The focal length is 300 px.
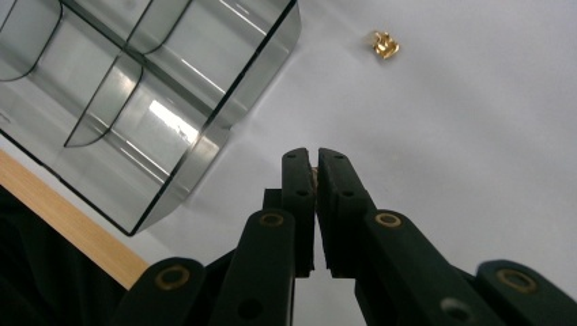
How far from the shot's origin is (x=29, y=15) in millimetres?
166

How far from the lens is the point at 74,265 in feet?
0.794

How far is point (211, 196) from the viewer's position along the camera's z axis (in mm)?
169

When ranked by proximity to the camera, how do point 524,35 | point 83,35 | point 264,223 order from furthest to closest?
point 83,35, point 524,35, point 264,223

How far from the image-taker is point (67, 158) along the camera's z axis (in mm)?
175

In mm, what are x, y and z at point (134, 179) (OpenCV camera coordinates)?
(-90, 10, 173)

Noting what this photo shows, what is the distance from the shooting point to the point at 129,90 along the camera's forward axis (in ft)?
0.546

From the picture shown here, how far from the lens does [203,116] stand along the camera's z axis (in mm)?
163

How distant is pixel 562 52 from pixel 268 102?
0.142 m

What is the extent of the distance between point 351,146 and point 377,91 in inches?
1.20

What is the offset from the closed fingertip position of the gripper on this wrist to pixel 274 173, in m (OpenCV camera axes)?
(-0.016, -0.001, 0.051)

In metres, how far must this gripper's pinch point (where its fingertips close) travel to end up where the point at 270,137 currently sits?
0.056

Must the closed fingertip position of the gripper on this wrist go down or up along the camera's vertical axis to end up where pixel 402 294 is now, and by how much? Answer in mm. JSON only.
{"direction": "down", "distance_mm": 17}

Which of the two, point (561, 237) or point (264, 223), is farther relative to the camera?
point (561, 237)

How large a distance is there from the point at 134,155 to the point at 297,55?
10.9 cm

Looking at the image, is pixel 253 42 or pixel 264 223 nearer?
pixel 264 223

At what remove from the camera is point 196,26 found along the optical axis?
0.517 ft

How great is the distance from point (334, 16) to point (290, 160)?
0.309 ft

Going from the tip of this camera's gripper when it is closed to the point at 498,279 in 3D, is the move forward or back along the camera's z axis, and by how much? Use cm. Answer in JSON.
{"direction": "back", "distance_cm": 5.8}

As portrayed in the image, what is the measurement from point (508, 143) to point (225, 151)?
14.6 centimetres

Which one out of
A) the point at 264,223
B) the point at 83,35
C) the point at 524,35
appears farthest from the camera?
the point at 83,35

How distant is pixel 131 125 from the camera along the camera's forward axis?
0.554 ft

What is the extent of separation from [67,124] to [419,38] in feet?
0.661

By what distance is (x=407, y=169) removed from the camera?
0.154m

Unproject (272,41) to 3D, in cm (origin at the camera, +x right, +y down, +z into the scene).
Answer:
(-0.6, -4.8, 11.6)

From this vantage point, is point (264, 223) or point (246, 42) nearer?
point (264, 223)

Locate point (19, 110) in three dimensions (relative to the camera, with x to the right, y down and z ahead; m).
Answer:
(-0.161, -0.031, 0.176)
